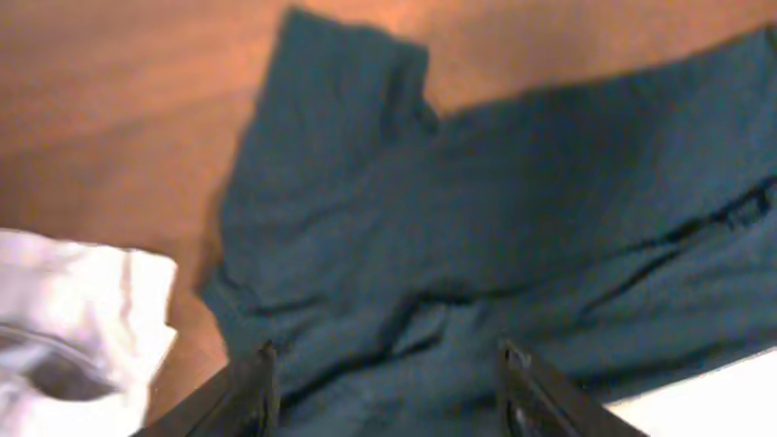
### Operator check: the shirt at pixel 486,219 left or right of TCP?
right

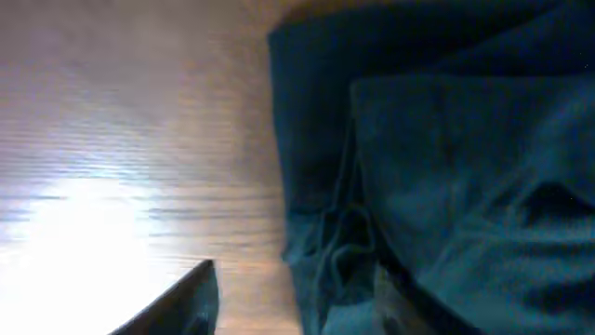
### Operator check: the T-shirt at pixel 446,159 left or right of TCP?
right

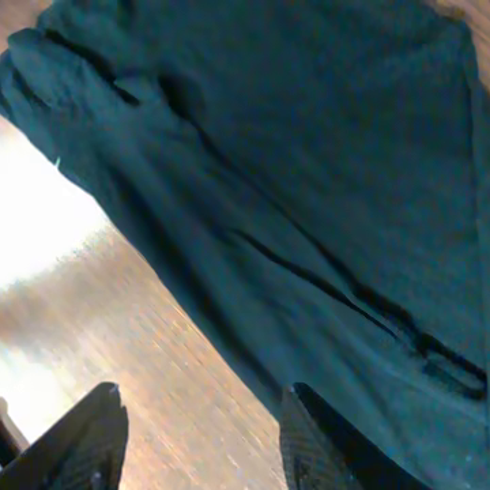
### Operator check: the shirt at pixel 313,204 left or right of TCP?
right

